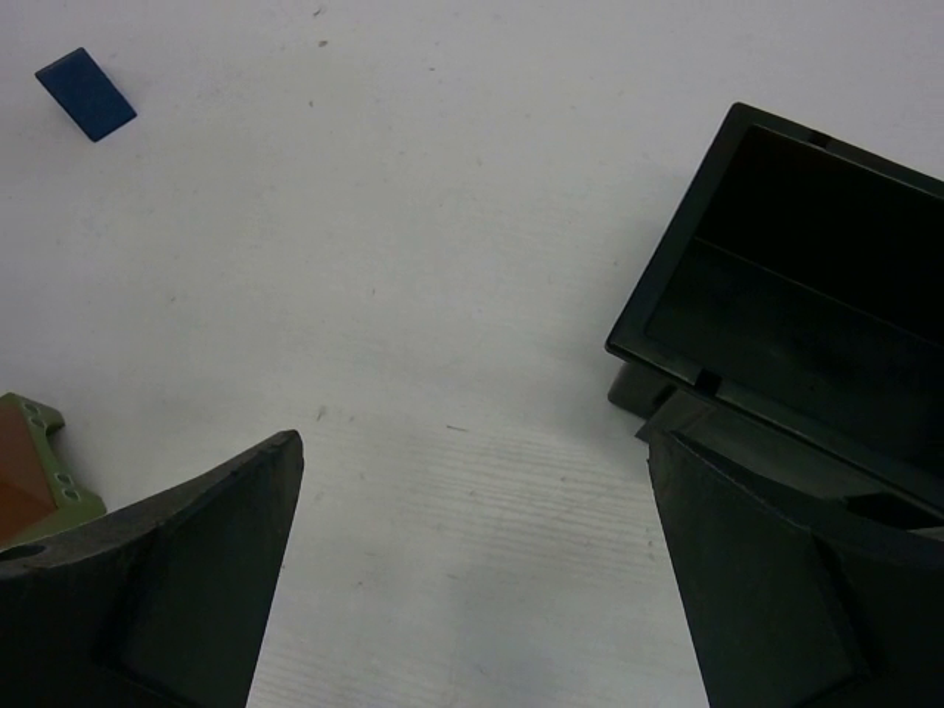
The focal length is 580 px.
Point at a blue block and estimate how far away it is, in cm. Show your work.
Position in the image: (80, 87)
Edges: (67, 110), (107, 77)
Size in the image = sqrt((107 - 67)^2 + (110 - 77)^2) = 52 px
Real size ≈ 2.9 cm
Distance = focal length * real size / size in the image = 580 * 2.9 / 52 = 32.3 cm
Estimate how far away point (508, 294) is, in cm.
27.8
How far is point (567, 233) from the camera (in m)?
0.288
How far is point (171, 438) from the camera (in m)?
0.259
